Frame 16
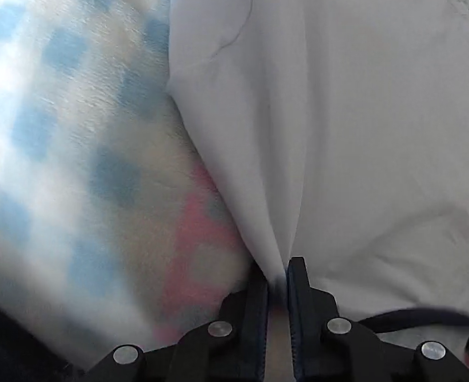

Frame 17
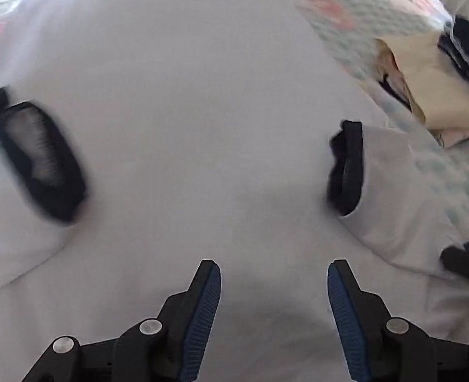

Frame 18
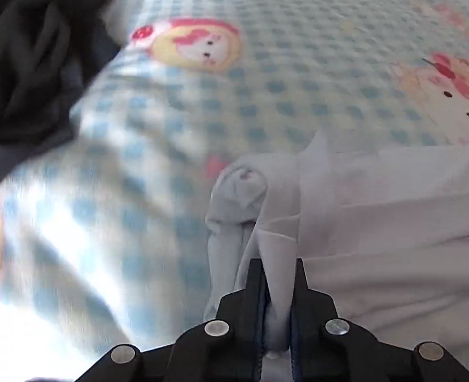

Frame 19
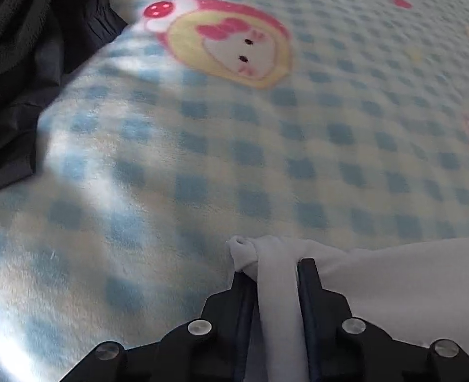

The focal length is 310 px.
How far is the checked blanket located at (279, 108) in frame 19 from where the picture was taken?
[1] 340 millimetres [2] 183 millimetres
2
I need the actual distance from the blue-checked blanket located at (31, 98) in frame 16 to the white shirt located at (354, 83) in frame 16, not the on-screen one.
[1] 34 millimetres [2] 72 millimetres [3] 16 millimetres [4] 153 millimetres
4
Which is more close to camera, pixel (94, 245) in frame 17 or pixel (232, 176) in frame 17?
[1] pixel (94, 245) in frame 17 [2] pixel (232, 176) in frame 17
1
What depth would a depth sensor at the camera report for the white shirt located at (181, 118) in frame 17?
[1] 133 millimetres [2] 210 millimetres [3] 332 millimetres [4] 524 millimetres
2
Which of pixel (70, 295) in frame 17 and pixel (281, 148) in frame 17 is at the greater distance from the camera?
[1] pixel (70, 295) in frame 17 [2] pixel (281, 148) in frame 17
2
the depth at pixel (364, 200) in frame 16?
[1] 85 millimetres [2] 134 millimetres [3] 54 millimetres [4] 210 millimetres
2
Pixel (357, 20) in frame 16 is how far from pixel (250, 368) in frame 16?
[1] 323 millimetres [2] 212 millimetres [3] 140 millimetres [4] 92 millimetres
2
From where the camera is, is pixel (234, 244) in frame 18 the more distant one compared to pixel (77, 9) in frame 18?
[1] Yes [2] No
2
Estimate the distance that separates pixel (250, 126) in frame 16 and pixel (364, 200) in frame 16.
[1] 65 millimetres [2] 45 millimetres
1
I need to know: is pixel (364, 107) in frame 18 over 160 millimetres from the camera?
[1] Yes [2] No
1
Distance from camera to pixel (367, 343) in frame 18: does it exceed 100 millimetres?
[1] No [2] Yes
1
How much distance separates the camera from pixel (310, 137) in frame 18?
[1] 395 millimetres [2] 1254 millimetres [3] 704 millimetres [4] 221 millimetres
4
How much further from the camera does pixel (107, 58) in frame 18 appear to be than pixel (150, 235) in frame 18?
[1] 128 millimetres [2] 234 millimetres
1
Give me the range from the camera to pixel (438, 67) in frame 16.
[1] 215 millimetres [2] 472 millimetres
1
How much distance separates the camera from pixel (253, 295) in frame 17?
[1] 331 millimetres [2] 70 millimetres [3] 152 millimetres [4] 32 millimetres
3
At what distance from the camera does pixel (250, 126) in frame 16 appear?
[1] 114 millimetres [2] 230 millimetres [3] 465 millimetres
1
